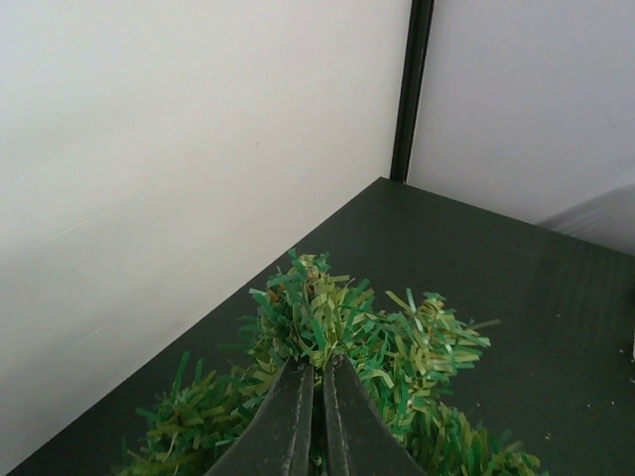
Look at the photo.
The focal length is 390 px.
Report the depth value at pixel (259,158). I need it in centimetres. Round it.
47 centimetres.
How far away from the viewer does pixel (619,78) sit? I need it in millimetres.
551 millimetres.
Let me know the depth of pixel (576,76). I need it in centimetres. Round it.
58 centimetres.
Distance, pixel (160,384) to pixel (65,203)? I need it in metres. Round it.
0.22 metres.
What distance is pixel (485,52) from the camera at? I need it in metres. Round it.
0.63 metres.
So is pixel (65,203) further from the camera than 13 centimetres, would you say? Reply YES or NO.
YES.
